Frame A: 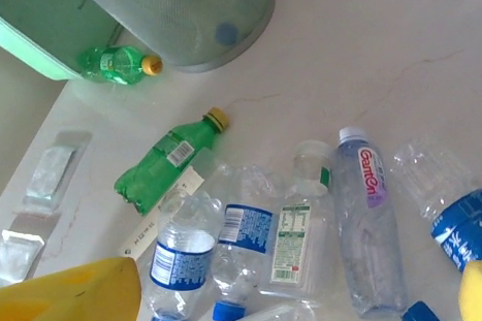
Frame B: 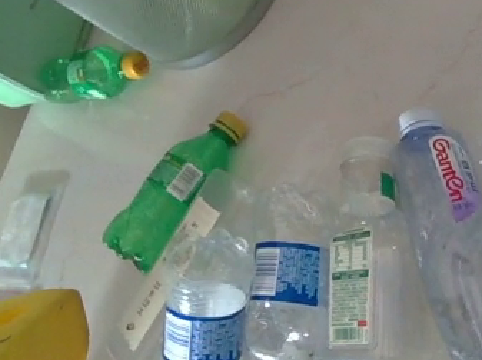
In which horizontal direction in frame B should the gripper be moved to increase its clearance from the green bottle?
right

